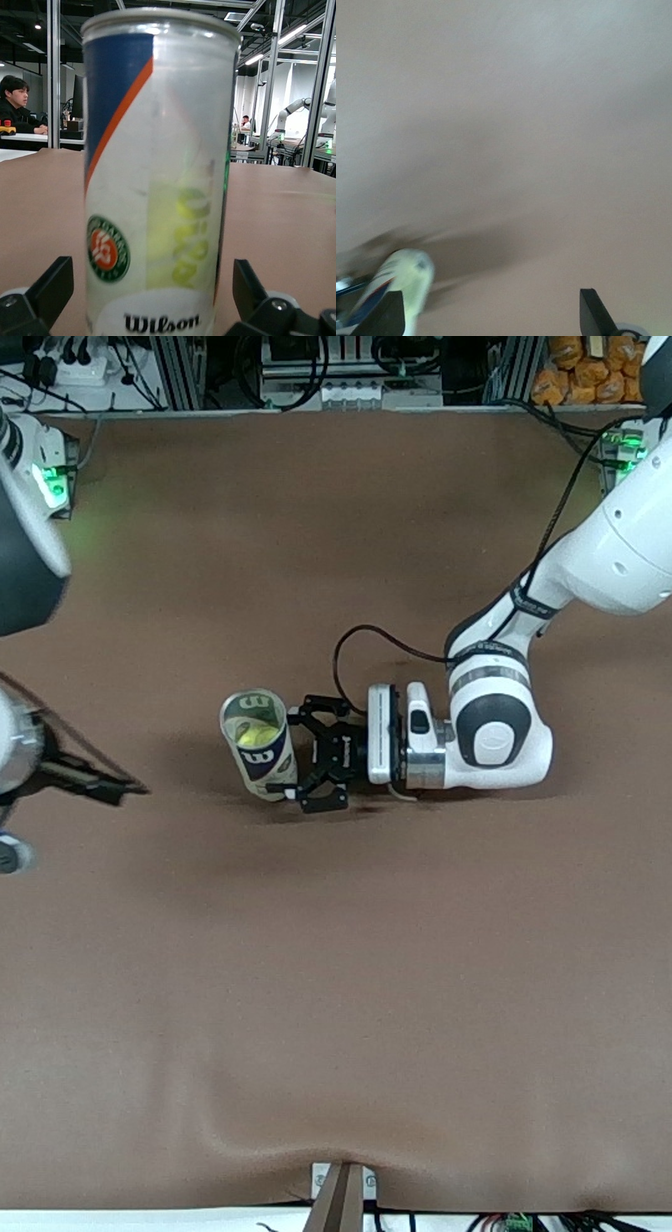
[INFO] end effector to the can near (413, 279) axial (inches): 8.8
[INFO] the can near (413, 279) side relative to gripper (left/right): left
